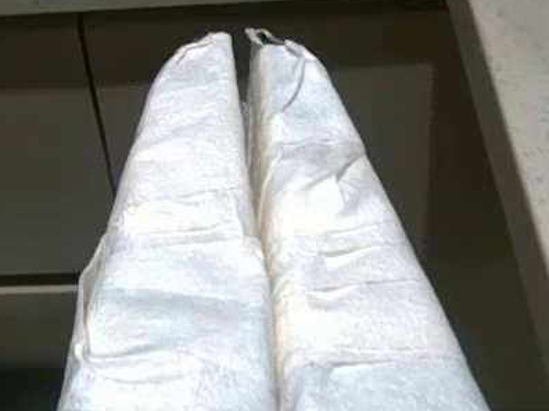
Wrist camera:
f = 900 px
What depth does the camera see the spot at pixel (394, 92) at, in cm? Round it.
Around 62 centimetres
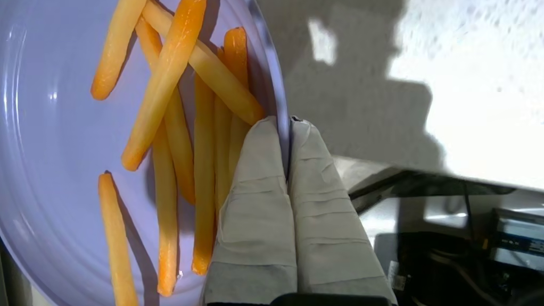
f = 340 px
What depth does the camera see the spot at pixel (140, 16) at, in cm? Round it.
Around 16 centimetres
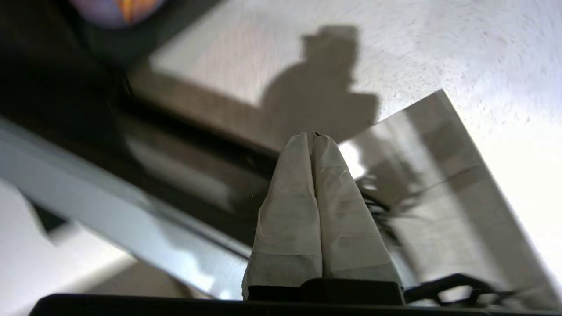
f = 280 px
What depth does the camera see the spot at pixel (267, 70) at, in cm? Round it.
Around 39 centimetres
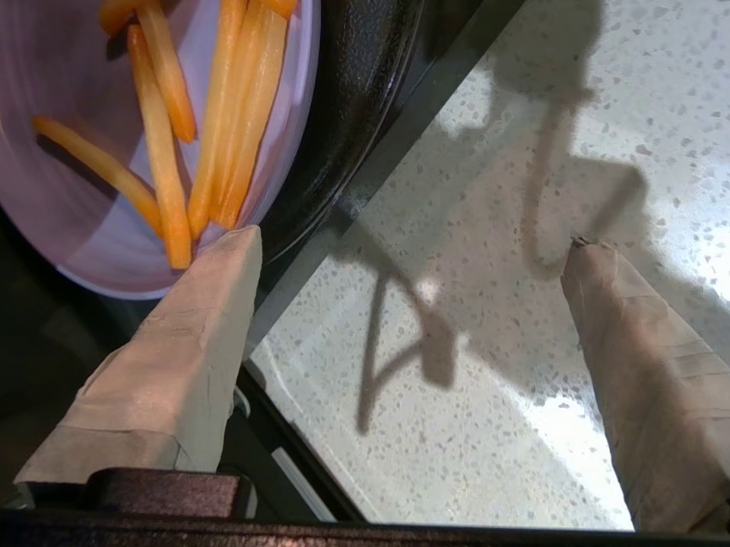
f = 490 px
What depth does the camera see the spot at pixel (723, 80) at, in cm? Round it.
Around 15 centimetres
